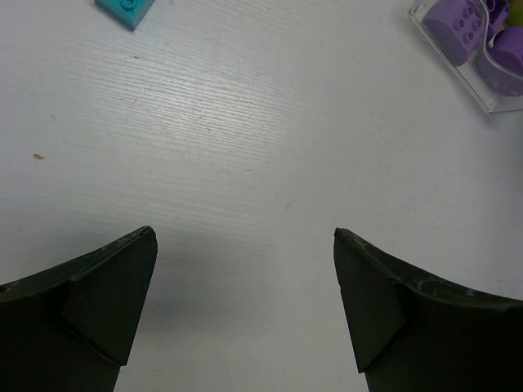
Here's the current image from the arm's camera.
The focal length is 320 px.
Operator: After a quarter turn to the left, which edge would the purple plastic brick located at x=453, y=22 be closer to, the top or bottom?
Robot: top
Operator: If I tell someone standing where the camera is to look left of the purple plastic brick located at x=453, y=22 to find the studs-up teal brick located at x=127, y=14, is that correct advice?
Robot: yes
